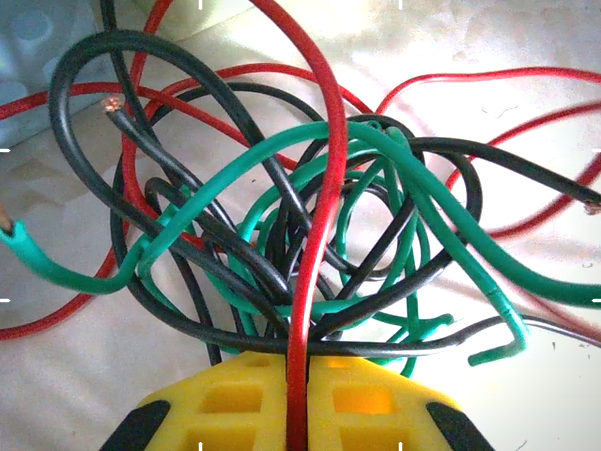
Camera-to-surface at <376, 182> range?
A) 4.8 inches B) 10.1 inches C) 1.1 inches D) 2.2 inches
A
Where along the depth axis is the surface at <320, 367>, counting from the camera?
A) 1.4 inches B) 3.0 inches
B
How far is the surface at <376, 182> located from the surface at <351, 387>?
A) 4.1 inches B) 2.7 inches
B
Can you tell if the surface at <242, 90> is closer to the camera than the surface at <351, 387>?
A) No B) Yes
A
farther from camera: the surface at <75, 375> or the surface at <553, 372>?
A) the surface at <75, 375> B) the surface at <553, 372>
B
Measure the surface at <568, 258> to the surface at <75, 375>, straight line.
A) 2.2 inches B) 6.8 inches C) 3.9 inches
B
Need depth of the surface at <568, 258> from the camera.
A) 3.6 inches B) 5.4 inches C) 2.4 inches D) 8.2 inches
B
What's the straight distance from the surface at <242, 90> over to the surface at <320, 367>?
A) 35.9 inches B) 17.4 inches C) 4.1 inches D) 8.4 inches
C
